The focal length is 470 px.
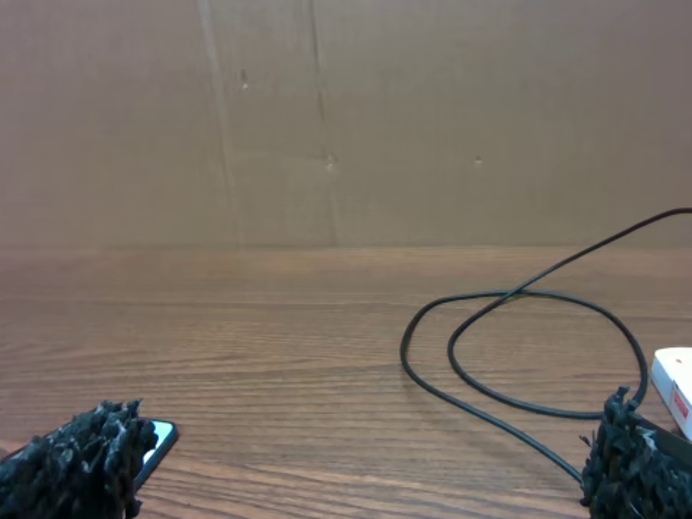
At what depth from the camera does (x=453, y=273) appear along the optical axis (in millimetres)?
556

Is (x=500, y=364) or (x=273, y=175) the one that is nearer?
(x=500, y=364)

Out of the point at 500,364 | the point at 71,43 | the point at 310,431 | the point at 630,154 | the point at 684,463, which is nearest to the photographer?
the point at 684,463

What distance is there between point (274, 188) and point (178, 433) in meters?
0.374

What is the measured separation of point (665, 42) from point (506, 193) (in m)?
0.231

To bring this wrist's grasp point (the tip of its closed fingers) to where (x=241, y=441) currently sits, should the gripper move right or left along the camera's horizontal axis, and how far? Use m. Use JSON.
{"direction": "left", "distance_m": 0.082}

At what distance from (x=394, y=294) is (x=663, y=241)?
13.93 inches

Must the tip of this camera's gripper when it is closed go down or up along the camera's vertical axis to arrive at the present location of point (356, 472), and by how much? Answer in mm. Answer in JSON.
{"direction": "down", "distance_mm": 108}

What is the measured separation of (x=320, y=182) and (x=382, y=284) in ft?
0.583

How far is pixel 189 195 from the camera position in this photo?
687 mm

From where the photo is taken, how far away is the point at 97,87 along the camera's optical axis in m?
0.650

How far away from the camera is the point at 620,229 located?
57.1 centimetres

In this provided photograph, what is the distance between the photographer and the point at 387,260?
0.607 m

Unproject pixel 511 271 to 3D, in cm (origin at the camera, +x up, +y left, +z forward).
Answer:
(-1.4, -19.6, 54.5)

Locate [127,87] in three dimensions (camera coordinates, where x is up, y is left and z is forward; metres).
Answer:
(0.232, 0.293, 0.641)

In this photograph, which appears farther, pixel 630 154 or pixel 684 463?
pixel 630 154

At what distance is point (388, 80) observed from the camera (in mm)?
563

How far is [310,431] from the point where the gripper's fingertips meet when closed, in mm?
275

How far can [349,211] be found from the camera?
2.107 ft

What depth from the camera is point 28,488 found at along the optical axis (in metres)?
0.067

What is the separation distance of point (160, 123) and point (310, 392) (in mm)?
454

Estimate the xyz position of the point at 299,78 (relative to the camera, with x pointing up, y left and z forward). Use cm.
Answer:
(22.6, 5.8, 58.6)

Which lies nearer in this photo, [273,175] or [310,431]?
[310,431]

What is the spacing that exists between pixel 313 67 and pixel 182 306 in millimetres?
327

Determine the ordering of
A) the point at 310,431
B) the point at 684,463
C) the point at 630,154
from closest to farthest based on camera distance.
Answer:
the point at 684,463, the point at 310,431, the point at 630,154

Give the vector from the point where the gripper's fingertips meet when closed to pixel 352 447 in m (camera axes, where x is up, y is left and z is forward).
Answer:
(-0.100, 0.000, 0.239)

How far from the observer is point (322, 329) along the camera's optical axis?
1.562 ft
